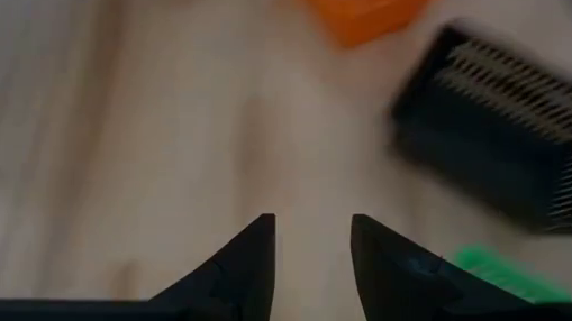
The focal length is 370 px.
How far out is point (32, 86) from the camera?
30.6cm

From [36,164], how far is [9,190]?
2.6 cm

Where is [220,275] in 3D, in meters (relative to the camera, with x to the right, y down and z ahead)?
(-0.012, 0.021, 0.067)

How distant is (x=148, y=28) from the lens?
1.106ft

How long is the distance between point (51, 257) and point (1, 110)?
13.7 cm

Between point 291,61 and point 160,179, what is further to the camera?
point 291,61

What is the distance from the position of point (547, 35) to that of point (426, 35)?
123 mm

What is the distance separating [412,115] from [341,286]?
0.510 feet

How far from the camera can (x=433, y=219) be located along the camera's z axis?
273 mm

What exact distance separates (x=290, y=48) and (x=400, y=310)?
0.294m

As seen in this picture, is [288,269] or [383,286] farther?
[288,269]

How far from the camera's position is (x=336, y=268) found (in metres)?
0.254

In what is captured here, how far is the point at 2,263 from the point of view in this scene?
246mm

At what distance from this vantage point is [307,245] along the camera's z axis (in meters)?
0.261

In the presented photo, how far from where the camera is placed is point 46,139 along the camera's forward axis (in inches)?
11.28

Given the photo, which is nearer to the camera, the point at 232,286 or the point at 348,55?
the point at 232,286

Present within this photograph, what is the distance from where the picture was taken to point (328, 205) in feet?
0.898

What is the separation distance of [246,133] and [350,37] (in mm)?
122

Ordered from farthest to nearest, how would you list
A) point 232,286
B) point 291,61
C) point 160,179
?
point 291,61 > point 160,179 > point 232,286

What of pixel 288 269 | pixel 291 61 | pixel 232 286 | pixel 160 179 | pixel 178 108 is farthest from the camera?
pixel 291 61

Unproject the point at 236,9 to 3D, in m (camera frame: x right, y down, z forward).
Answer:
(-0.047, -0.145, 0.352)

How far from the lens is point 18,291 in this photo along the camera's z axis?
0.239 meters

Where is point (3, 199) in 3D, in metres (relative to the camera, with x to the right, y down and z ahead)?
(-0.208, 0.029, 0.265)
